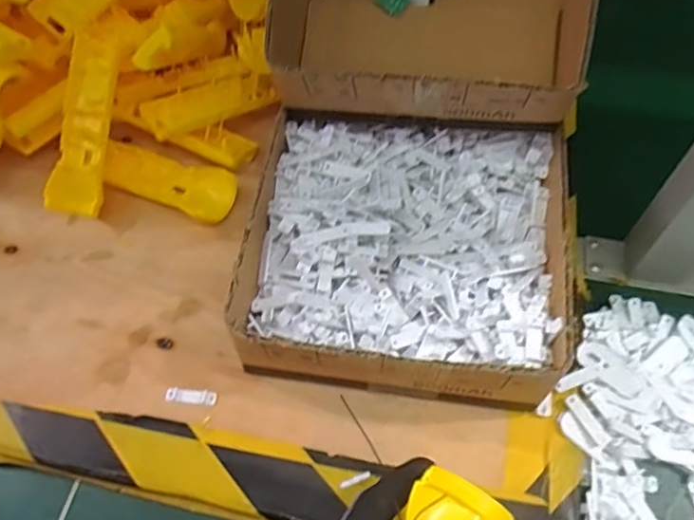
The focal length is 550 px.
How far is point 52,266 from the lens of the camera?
44.4cm

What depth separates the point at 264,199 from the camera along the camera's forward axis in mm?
395

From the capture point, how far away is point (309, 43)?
0.459 m

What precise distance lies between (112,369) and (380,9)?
35.7 cm

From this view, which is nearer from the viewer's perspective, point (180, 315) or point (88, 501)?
point (88, 501)

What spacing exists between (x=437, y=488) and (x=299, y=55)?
1.131 feet

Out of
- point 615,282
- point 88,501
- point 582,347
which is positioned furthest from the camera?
point 615,282

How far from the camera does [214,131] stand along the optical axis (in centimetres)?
50.7

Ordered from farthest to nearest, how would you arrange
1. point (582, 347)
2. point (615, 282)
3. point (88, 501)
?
point (615, 282) → point (582, 347) → point (88, 501)

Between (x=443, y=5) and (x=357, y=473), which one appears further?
(x=443, y=5)

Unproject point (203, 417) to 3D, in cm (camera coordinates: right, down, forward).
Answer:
(-10.3, 11.3, 38.1)

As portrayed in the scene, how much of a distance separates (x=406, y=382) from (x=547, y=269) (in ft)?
0.424

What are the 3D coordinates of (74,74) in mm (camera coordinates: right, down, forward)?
(-243, -165, 480)

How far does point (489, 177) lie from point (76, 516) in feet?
1.276

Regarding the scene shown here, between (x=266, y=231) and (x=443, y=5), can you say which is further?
(x=443, y=5)

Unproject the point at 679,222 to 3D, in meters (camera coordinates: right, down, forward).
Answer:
(0.231, -0.026, 0.393)

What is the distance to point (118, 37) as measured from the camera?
0.489m

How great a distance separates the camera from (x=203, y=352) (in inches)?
16.02

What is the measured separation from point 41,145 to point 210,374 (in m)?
0.285

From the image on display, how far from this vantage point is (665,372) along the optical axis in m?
0.402

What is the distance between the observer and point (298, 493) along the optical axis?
1.168 feet

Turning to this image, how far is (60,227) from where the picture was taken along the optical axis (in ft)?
1.524

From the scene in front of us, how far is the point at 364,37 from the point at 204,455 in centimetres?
34.9
